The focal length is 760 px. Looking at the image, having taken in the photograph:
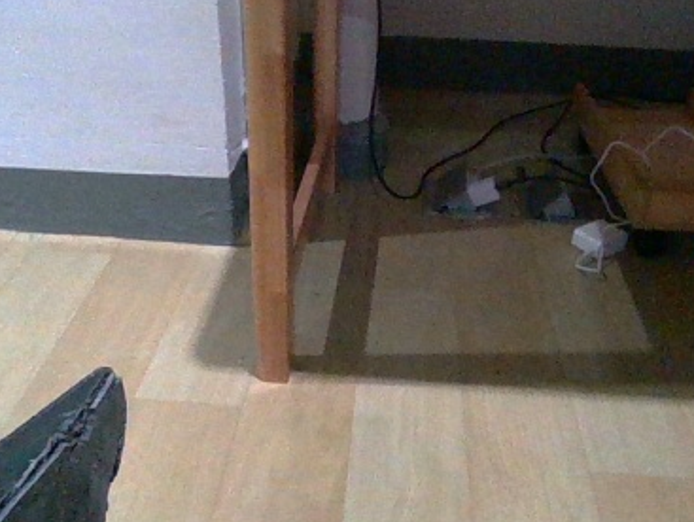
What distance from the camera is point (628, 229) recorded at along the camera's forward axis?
114.8 cm

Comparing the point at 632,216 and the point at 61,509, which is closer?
the point at 61,509

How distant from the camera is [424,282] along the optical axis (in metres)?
1.02

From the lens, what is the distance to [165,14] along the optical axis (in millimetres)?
1014

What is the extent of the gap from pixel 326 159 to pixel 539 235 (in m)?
0.36

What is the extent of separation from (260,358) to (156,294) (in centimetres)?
23.0

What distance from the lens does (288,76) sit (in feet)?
2.30

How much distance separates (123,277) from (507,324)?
1.700 feet

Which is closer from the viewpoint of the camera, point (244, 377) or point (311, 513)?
point (311, 513)

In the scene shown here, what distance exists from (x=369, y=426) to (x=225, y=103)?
0.53 m

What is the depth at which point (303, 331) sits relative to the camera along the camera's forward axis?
3.049 feet

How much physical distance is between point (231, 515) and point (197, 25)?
0.65 m

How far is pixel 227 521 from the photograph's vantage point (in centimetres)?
69.5

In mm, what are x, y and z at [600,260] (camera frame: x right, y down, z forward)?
(364, -2, 1080)

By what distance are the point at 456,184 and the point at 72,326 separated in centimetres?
65.4

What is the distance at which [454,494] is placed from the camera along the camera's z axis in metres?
0.72

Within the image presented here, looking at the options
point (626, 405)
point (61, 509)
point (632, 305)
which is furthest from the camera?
point (632, 305)

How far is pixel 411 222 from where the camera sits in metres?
1.16

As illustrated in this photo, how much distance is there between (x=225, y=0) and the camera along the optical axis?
3.313 feet

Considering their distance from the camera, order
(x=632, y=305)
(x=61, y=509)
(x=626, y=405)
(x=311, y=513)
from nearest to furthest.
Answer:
(x=61, y=509) < (x=311, y=513) < (x=626, y=405) < (x=632, y=305)

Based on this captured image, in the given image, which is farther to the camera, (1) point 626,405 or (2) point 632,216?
(2) point 632,216

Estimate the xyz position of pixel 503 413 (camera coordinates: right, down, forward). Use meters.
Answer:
(0.170, 0.165, 0.819)

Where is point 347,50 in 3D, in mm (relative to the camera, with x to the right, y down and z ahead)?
(0, -340, 1211)
